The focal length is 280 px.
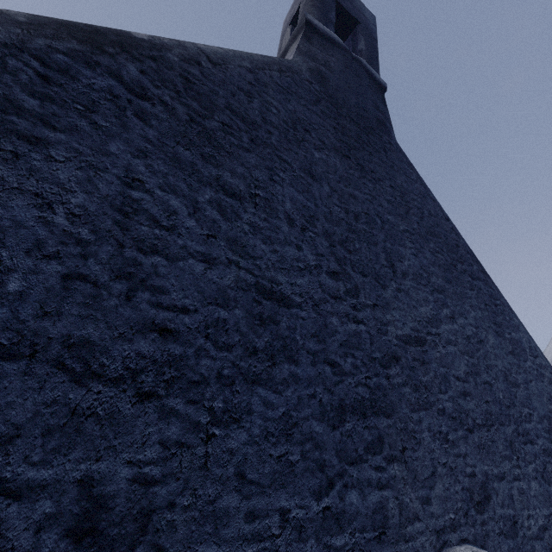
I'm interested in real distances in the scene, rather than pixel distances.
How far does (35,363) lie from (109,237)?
0.77 meters

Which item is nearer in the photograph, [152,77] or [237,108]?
[152,77]

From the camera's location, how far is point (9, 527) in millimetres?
1158

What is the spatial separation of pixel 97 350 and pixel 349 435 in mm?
2011

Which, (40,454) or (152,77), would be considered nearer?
(40,454)

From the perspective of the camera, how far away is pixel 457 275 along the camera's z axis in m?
3.93

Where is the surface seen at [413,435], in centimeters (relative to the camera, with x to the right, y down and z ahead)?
(131, 152, 263)

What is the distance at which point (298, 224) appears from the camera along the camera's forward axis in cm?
270

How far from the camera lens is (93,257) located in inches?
63.7

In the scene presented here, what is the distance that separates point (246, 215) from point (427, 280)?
2.57 meters

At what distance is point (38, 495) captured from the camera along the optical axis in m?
1.23

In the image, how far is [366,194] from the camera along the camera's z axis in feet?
11.5

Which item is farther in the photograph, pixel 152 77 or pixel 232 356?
pixel 152 77

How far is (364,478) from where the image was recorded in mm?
2252

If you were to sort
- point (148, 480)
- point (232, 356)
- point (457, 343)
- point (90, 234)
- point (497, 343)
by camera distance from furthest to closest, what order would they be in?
point (497, 343) > point (457, 343) > point (232, 356) > point (90, 234) > point (148, 480)

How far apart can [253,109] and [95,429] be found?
9.58ft

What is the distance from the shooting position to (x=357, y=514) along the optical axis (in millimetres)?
2129

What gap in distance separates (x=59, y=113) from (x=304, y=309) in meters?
2.20

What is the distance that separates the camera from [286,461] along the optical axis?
1.93m

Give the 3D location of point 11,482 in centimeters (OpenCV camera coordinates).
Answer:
(-114, 89, 120)

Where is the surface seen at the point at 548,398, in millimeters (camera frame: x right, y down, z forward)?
(3972, 1776, 4016)

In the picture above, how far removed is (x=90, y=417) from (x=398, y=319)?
2.83m

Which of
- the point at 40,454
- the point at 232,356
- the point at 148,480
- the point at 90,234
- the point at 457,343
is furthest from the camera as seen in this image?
the point at 457,343
